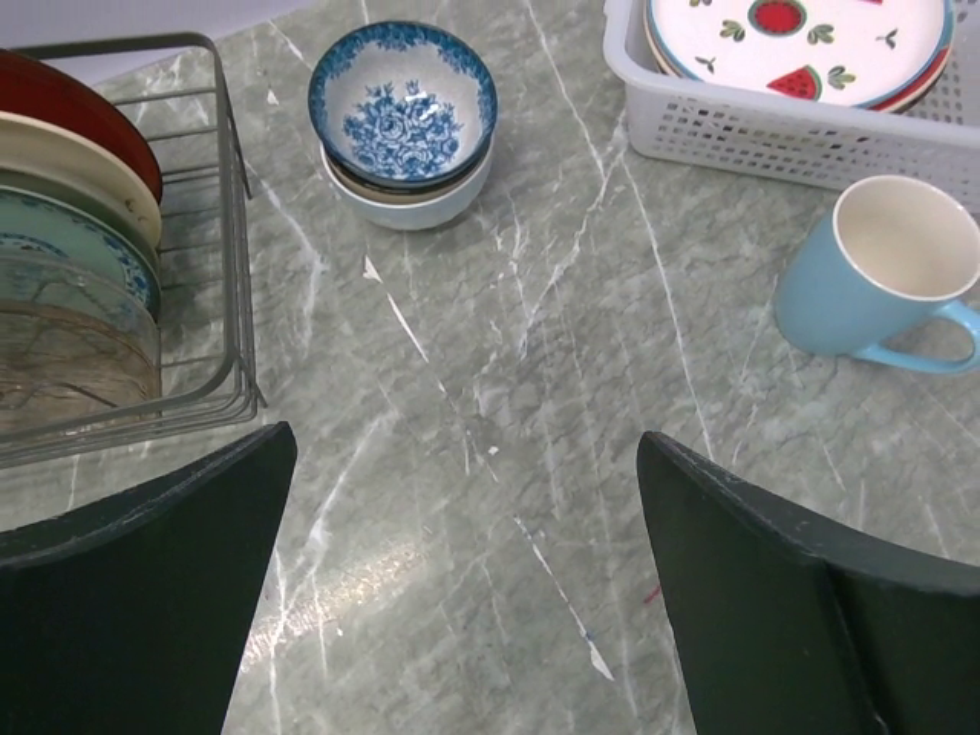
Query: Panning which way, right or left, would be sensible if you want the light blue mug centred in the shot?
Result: right
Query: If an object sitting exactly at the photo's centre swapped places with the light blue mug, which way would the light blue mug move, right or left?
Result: left
